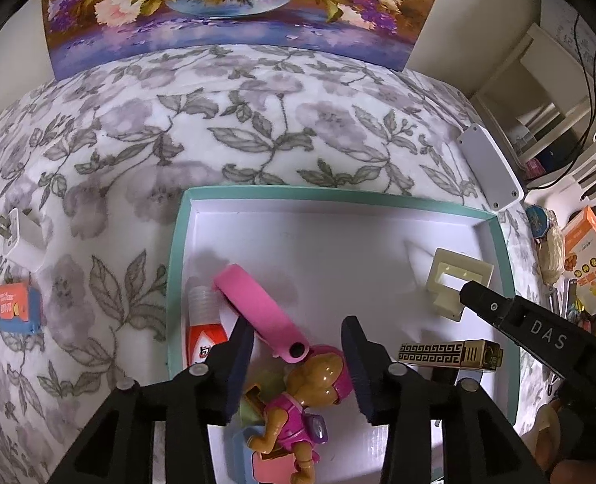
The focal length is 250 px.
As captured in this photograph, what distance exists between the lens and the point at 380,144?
0.775ft

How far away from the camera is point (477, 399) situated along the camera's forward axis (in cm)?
5.1

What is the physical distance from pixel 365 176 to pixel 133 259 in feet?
0.66

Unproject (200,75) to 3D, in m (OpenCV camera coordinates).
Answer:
(-0.110, -0.194, 0.226)

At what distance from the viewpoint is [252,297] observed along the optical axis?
0.11 meters

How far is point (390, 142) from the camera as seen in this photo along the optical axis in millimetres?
242

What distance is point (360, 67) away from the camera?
0.29m

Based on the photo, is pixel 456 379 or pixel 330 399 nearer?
pixel 330 399

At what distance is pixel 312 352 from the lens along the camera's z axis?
126 millimetres

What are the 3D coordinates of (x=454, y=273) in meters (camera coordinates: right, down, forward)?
(0.122, 0.023, 0.167)

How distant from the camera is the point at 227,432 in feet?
0.40

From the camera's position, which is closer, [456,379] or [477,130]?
[456,379]

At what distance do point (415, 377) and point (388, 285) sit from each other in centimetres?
11.8

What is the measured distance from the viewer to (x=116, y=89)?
7.96 inches

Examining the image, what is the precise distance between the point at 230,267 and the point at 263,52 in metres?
0.30

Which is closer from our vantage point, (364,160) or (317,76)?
(364,160)

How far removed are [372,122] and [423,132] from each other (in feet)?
0.23

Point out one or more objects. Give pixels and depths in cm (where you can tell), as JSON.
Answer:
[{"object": "pink silicone band", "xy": [256, 305]}, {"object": "shallow teal-rimmed white cardboard tray", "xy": [176, 264], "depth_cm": 13.2}]
